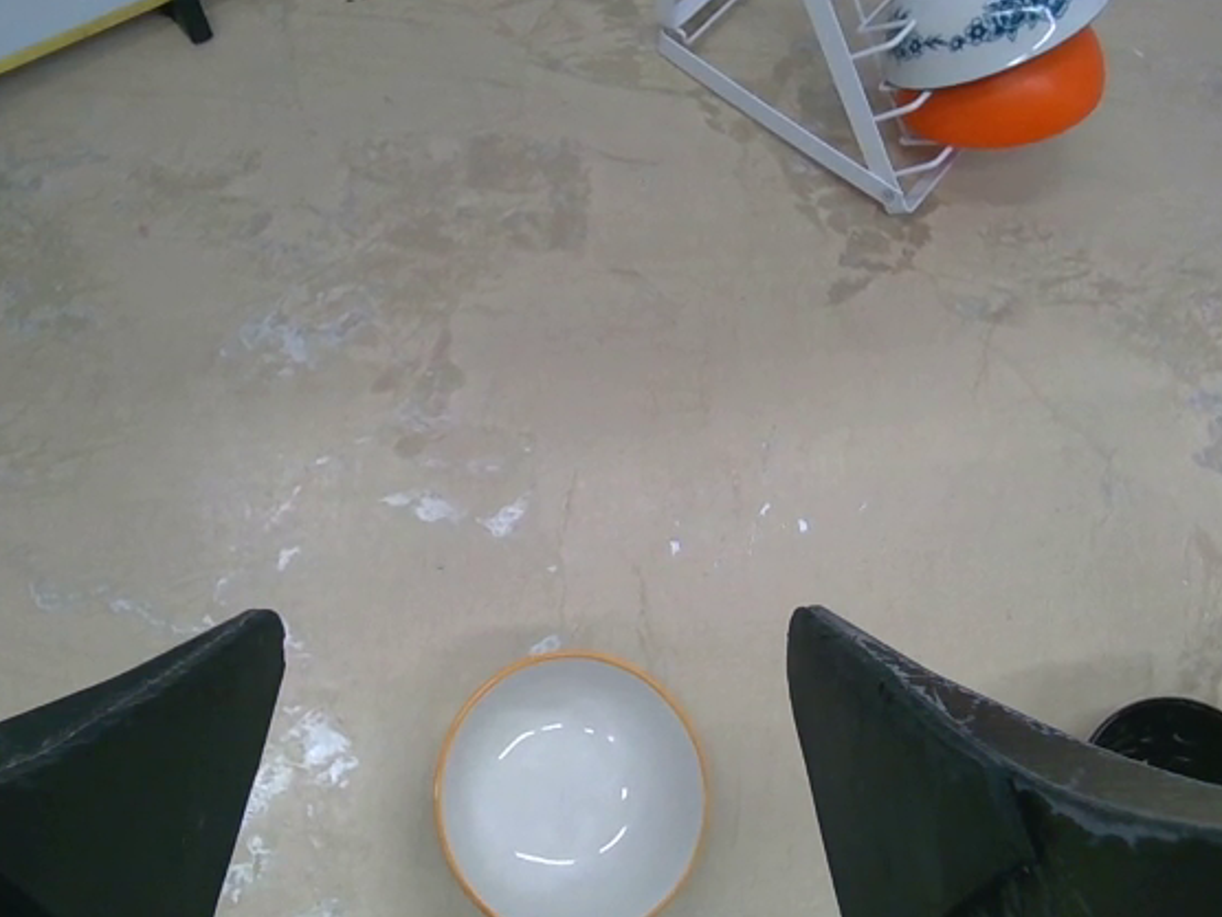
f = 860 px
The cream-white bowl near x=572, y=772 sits 38.2 centimetres from the camera.
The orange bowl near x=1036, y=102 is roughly 4.0 centimetres across.
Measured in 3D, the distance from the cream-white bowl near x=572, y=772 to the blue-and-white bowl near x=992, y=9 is 43.4 centimetres.
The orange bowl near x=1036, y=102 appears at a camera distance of 46.0 centimetres.
